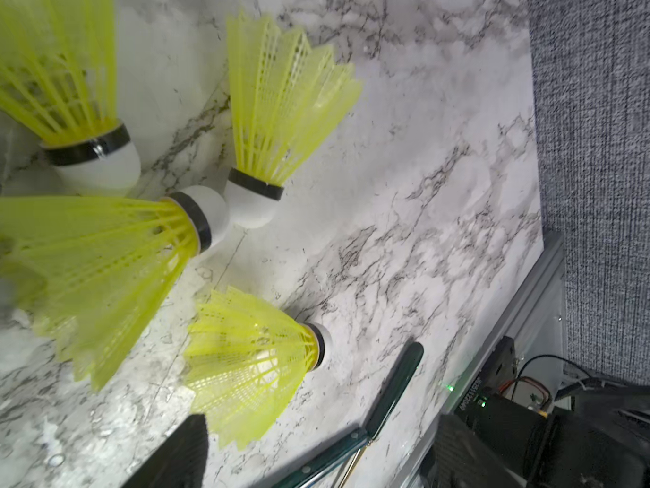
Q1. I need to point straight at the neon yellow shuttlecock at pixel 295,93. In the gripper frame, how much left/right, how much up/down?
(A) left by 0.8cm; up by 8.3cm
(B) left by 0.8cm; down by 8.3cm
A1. A

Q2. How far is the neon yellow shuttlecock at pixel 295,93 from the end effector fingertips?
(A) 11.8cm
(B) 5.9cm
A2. A

